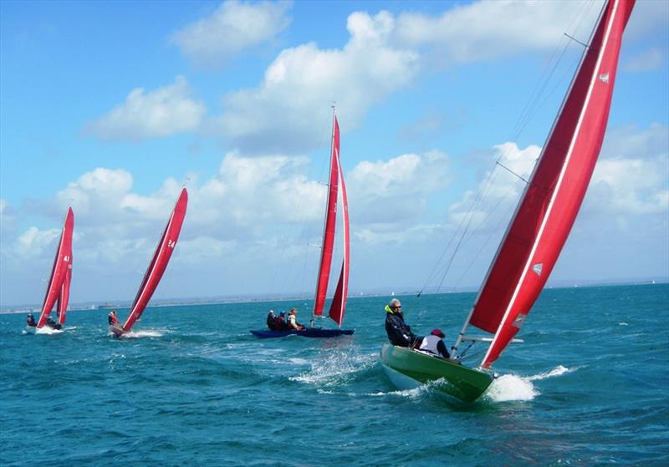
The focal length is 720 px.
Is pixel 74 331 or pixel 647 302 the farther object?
pixel 647 302

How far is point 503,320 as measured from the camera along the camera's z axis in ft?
48.1

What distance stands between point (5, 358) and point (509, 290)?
959 inches

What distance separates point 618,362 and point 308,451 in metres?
14.0

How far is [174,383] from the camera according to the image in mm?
21531

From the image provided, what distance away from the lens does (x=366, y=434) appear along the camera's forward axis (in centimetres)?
1396

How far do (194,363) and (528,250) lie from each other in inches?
595

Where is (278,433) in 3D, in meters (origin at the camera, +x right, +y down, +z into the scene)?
(-1.13, 4.00, 14.45)

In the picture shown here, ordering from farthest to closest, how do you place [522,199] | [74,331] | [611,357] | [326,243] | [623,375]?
[74,331] → [326,243] → [611,357] → [623,375] → [522,199]

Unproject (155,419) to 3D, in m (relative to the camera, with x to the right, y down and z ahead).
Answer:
(-4.02, 4.18, 16.17)

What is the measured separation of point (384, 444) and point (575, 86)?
8.17 metres

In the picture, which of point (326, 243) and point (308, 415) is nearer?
point (308, 415)

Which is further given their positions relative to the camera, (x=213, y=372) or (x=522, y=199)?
(x=213, y=372)

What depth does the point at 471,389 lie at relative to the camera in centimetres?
1555

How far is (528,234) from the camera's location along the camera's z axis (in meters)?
15.2

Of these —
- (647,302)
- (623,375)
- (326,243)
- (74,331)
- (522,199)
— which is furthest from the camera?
(647,302)

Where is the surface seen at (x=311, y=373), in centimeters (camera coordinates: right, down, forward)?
(-73, 442, 2281)

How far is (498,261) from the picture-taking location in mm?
15492

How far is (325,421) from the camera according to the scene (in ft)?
50.4

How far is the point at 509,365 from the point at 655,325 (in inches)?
758

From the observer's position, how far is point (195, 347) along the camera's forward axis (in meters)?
34.1

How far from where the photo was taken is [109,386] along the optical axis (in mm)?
21547

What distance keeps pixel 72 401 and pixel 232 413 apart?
5213mm
